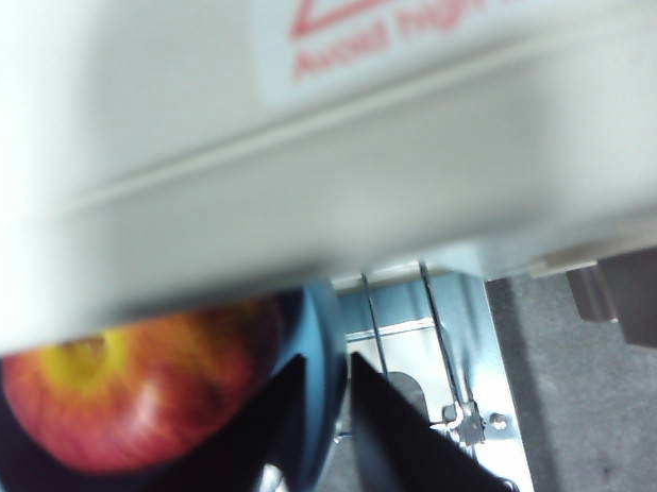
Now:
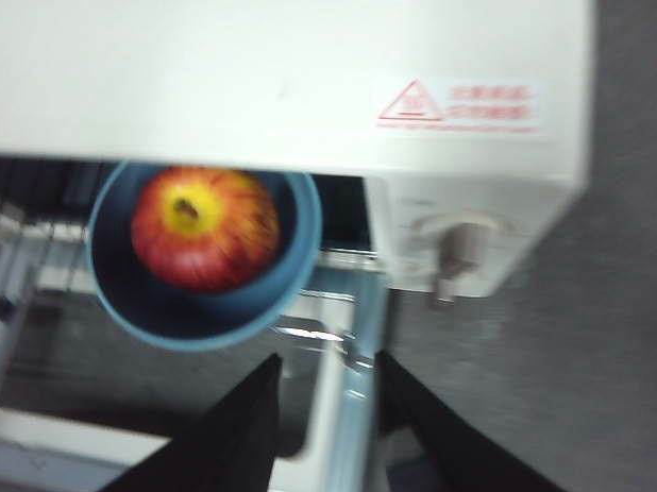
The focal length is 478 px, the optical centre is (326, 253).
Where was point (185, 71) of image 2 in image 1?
out of view
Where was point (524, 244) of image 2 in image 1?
out of view
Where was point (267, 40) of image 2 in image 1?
out of view
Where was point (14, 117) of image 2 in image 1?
out of view
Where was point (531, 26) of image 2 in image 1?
out of view
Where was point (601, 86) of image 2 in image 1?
out of view
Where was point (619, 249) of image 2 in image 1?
out of view
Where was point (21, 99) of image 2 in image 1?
out of view
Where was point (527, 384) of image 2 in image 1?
out of view
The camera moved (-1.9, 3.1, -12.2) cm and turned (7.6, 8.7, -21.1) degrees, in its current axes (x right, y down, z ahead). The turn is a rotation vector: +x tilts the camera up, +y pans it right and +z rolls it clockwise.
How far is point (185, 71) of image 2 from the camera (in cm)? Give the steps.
Same point in image 1: out of view, so can't triangulate
Estimated depth: about 17.3 cm
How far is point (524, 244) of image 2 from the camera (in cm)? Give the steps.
Same point in image 1: out of view, so can't triangulate
Estimated depth: about 20.4 cm
